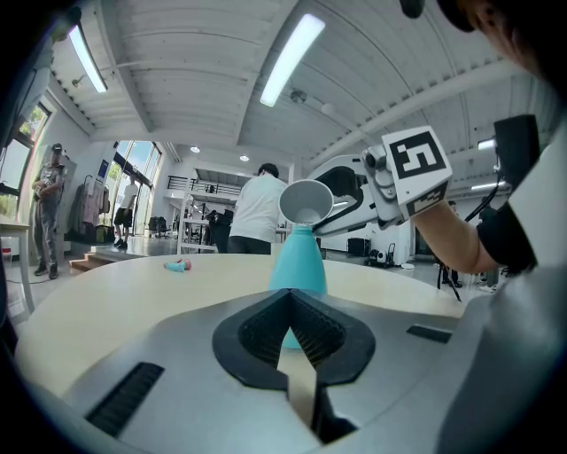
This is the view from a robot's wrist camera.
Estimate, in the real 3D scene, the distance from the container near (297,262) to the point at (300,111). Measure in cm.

Best guess: 254.7 centimeters.

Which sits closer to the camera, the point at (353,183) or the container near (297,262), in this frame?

The container near (297,262) is nearer.

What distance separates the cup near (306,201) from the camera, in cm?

Approximately 20.3 centimeters.

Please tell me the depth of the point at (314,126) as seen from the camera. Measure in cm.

Maybe 210.8 centimeters.

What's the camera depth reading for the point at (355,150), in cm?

That's 258.1 centimeters.

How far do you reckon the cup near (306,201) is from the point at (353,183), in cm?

Around 8.0 centimeters.

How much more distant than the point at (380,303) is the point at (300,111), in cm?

The point at (300,111) sits 159.0 centimeters further back.

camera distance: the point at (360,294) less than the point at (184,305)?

Nope

